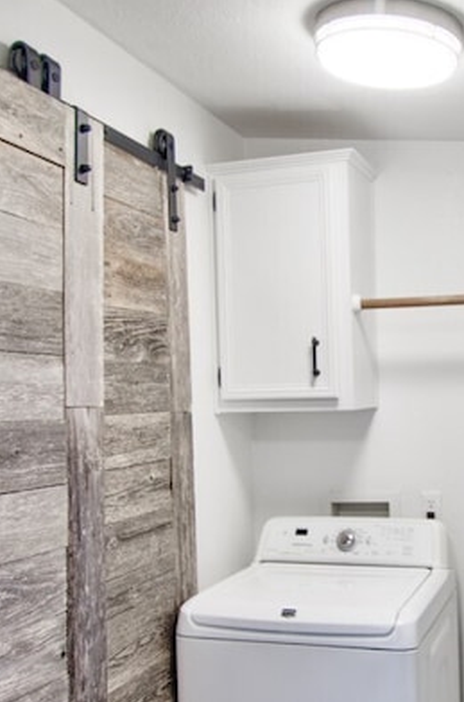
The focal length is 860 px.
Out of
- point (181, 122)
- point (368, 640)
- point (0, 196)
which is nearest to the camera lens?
point (0, 196)

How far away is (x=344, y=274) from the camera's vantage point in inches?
104

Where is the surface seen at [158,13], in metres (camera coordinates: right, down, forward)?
(-0.16, -0.77, 2.05)

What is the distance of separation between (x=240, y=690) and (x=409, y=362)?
1.23 meters

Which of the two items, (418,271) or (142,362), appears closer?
(142,362)

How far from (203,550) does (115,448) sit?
651mm

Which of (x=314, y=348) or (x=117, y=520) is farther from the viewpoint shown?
(x=314, y=348)

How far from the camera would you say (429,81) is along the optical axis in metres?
2.11

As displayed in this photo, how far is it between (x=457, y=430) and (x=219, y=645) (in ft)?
3.62

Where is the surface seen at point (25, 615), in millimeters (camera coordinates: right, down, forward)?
(-405, 529, 1754)

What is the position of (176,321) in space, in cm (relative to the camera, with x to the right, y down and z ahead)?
(-15, -8, 251)

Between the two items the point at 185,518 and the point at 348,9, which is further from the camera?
the point at 185,518

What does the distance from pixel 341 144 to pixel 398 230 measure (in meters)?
0.37

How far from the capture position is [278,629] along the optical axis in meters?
2.19

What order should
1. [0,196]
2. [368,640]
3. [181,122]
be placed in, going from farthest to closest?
1. [181,122]
2. [368,640]
3. [0,196]

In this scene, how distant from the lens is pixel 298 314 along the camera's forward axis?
2691mm

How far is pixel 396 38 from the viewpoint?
1.91m

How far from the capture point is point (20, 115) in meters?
1.83

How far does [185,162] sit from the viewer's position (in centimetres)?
264

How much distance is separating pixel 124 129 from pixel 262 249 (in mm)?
617

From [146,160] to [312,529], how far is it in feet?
4.16

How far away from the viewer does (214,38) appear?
219cm

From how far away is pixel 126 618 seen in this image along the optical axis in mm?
2149
